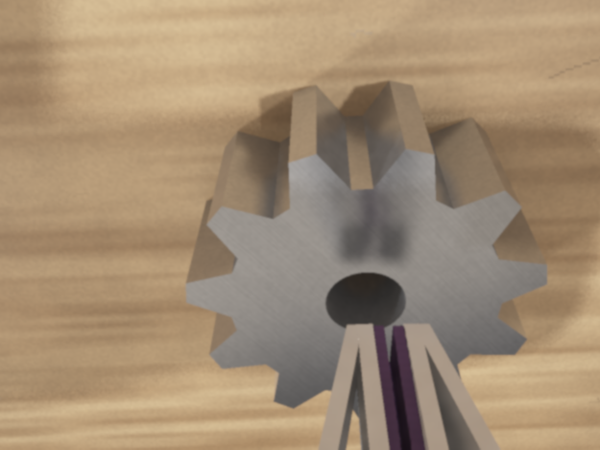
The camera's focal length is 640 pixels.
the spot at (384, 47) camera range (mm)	95
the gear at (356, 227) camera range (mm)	87
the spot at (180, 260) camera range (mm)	117
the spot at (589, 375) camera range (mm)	135
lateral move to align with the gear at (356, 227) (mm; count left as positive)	4
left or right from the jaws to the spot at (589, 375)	right
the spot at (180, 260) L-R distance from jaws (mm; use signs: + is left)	34
